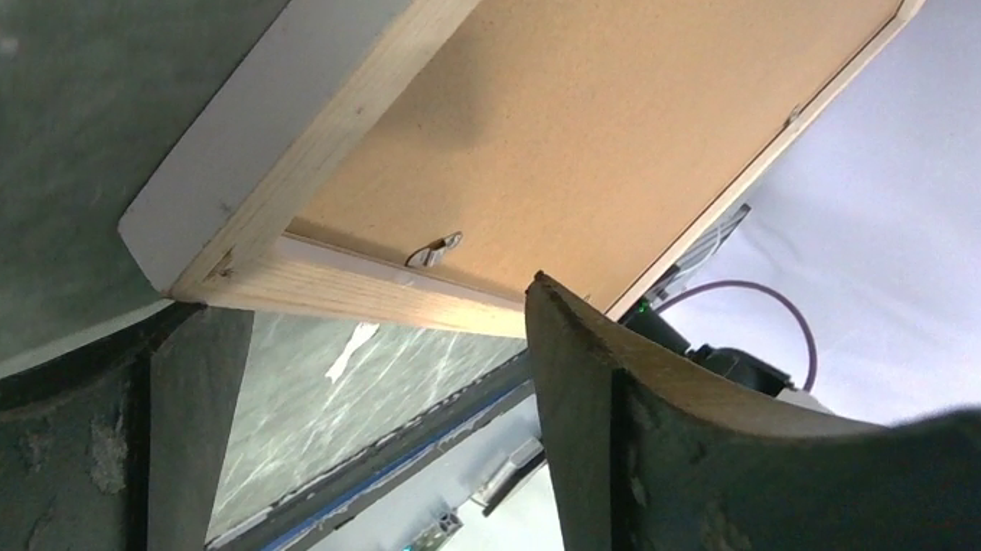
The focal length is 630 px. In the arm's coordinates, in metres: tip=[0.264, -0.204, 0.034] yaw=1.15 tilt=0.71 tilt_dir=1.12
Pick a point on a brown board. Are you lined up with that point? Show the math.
Brown board: at (683, 9)
Going straight down, the gripper lands at: (355, 248)
Gap right in the image ≈ 0.135 m
Gap up in the image ≈ 0.009 m
Image right, in the arm's axes = (cos(yaw), sin(yaw)) = (cos(1.15), sin(1.15)) = (0.408, 0.913)
Image up, in the arm's axes = (-sin(yaw), cos(yaw)) = (-0.913, 0.408)
Move = gap right * image right + gap up * image up = 0.135 * (0.408, 0.913) + 0.009 * (-0.913, 0.408) = (0.047, 0.127) m
New position = tip + move = (0.264, -0.204) + (0.047, 0.127) = (0.311, -0.077) m
Distance to move = sqrt(0.047^2 + 0.127^2) = 0.135 m
Lined up (within 0.02 m)? 0.135 >= 0.02, so no
